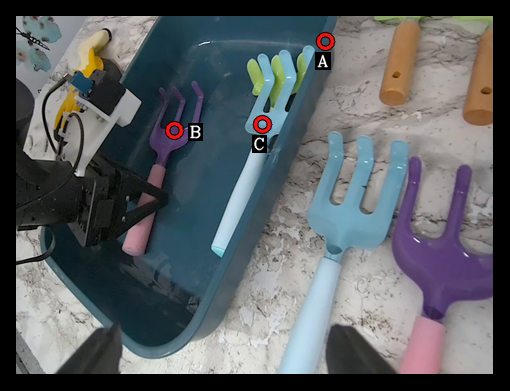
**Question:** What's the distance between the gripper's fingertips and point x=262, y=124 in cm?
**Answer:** Looks like 24.9 cm.

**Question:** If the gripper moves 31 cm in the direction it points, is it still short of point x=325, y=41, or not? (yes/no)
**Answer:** no

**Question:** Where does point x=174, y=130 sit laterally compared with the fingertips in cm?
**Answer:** Probably 5.4 cm to the left.

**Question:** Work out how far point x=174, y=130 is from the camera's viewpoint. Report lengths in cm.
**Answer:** Approximately 40.1 cm.

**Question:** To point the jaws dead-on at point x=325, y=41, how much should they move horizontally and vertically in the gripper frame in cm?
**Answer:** About 9.3 cm to the right and 6.1 cm up.

